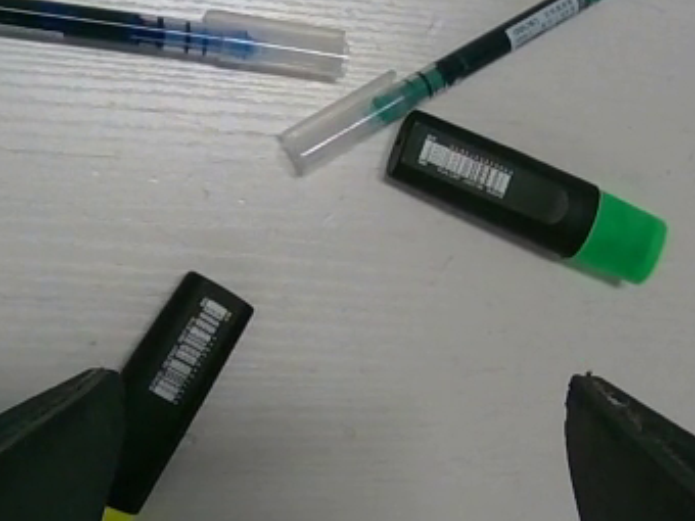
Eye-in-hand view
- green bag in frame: No.
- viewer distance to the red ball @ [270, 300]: Not visible.
- yellow highlighter (x, y): [182, 366]
